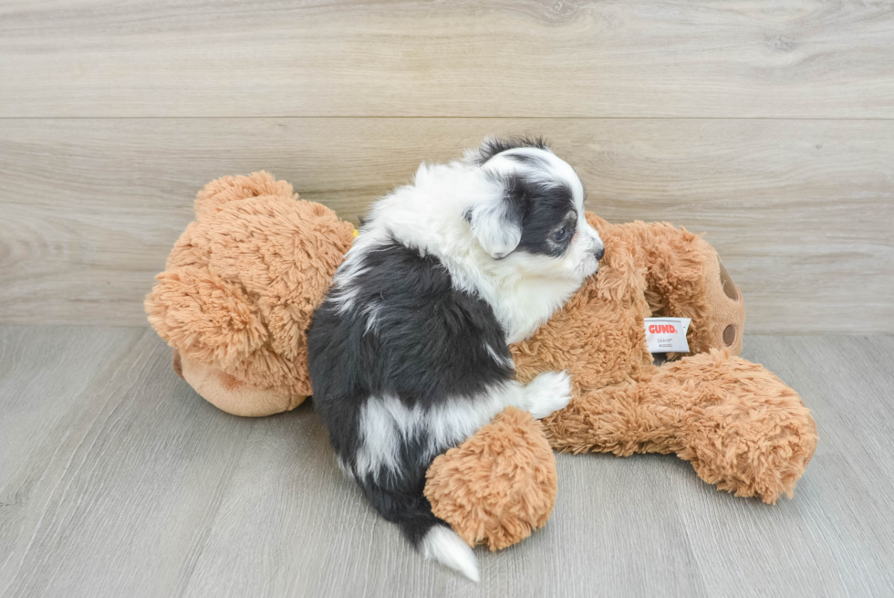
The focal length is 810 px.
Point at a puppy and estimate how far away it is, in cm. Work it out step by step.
Position in the image: (446, 322)
Edges: (369, 501), (526, 140)
Apparent size = √((526 - 369)² + (501 - 140)²) = 394 px
Physical size ≈ 24.4 cm
Depth = focal length × physical size / apparent size = 810 × 24.4 / 394 = 50.2 cm
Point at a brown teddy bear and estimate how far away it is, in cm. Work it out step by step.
Position in the image: (593, 337)
Edges: (155, 287), (812, 424)
Apparent size = √((812 - 155)² + (424 - 287)²) = 671 px
Physical size ≈ 45.1 cm
Depth = focal length × physical size / apparent size = 810 × 45.1 / 671 = 54.4 cm
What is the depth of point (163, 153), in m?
0.636
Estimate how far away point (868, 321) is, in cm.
69.8
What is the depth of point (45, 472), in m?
0.561
